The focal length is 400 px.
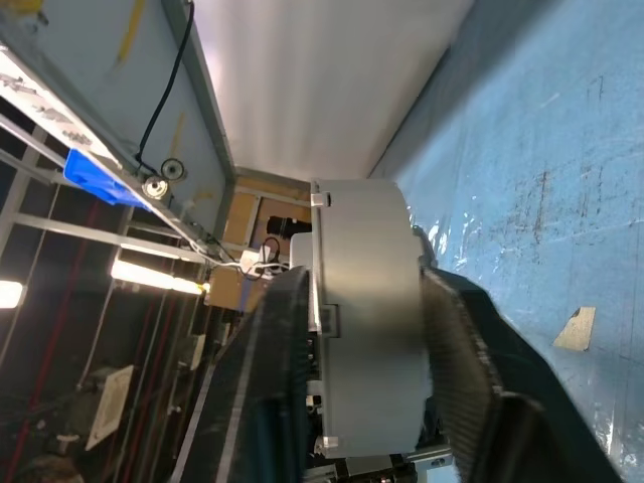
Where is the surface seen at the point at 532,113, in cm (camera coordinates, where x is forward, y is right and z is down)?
(31.4, 17.2, -10.4)

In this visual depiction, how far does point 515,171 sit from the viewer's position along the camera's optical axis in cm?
31.8

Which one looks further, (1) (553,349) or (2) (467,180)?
(2) (467,180)

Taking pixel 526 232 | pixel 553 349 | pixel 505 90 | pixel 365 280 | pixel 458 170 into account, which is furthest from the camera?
pixel 458 170

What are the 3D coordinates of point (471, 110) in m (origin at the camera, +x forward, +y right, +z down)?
(0.454, 0.177, -0.153)

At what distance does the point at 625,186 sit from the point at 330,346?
0.205 m

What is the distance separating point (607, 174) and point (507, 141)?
135 mm

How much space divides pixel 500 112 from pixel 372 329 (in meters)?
0.359

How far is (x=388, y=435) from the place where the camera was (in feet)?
0.313

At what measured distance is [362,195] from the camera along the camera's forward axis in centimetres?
10.4

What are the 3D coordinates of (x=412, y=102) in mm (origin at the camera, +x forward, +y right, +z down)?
(750, 180, -267)

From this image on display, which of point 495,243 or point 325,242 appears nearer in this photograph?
point 325,242

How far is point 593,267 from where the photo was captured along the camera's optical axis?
0.701 feet

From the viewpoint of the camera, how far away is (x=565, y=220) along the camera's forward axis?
0.806ft

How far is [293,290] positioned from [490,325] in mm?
37

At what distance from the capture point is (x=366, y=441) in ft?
0.317

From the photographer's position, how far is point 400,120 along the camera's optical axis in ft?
2.696

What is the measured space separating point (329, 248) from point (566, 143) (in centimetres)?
24.6

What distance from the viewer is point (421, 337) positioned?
0.089 meters

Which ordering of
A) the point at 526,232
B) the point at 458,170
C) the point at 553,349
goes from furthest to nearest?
the point at 458,170
the point at 526,232
the point at 553,349

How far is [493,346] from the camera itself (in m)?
0.065

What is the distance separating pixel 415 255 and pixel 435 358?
2.4cm

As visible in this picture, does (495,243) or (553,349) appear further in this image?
(495,243)
